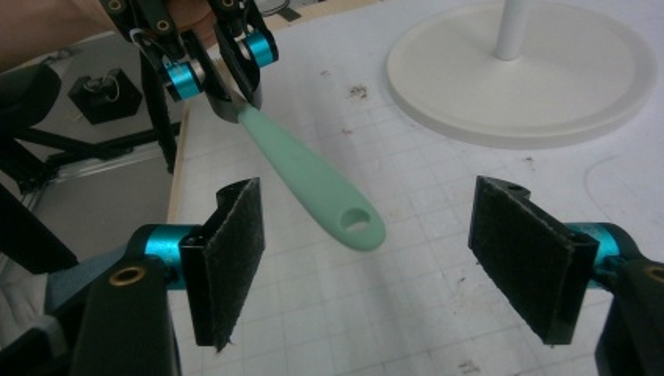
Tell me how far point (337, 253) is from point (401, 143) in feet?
0.344

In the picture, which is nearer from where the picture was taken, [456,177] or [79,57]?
[456,177]

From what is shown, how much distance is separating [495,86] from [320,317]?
223mm

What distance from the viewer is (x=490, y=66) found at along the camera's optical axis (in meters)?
0.291

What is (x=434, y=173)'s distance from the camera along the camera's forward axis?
0.242m

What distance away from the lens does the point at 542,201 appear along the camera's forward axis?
0.697 feet

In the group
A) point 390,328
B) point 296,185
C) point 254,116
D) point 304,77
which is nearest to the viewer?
point 296,185

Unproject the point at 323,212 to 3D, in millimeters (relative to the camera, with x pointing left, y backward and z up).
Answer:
(2, -94, -7)

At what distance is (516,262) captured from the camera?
8.3cm

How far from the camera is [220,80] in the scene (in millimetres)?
149

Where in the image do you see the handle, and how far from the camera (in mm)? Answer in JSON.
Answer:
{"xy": [313, 182], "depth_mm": 105}

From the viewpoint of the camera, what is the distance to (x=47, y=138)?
49.93 inches

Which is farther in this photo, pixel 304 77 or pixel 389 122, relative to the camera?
pixel 304 77

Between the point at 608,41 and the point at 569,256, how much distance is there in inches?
12.44

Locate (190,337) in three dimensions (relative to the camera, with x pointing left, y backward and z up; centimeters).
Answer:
(8.3, -19.7, -8.8)

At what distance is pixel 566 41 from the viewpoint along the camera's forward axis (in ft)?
0.961

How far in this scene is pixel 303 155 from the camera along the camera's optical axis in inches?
4.64

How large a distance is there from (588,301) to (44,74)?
46.7cm
